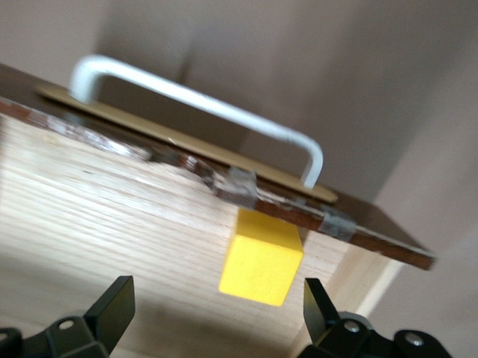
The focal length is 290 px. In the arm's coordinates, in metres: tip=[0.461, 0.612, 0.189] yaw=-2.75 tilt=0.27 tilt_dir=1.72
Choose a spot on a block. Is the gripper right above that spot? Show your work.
Block: at (266, 253)
Going straight down, the gripper lands at: (229, 238)
Gap right in the picture ≈ 0.027 m
Gap up in the picture ≈ -0.006 m
Picture right, in the arm's axes = (cos(yaw), sin(yaw)) = (cos(-2.75), sin(-2.75)) = (-0.924, -0.382)
Picture up, in the arm's axes = (-sin(yaw), cos(yaw)) = (0.382, -0.924)
Move = gap right × picture right + gap up × picture up = 0.027 × (-0.924, -0.382) + (-0.006) × (0.382, -0.924) = (-0.027, -0.005) m
Target = tip + move = (0.461, 0.612) + (-0.027, -0.005) = (0.434, 0.607) m
Distance to move = √((-0.027)² + (-0.005)²) = 0.027 m
Lined up (within 0.02 m)? 0.027 ≥ 0.02, so no
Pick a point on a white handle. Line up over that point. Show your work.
White handle: at (92, 67)
Going straight down, the gripper lands at: (229, 238)
Gap right in the picture ≈ -0.081 m
Gap up in the picture ≈ 0.116 m
Picture right, in the arm's axes = (cos(yaw), sin(yaw)) = (cos(-2.75), sin(-2.75)) = (-0.924, -0.382)
Picture up, in the arm's axes = (-sin(yaw), cos(yaw)) = (0.382, -0.924)
Move = gap right × picture right + gap up × picture up = -0.081 × (-0.924, -0.382) + 0.116 × (0.382, -0.924) = (0.119, -0.076) m
Target = tip + move = (0.461, 0.612) + (0.119, -0.076) = (0.580, 0.536) m
Distance to move = √(0.119² + (-0.076)²) = 0.141 m
Lined up already (within 0.02 m)? 0.141 ≥ 0.02, so no
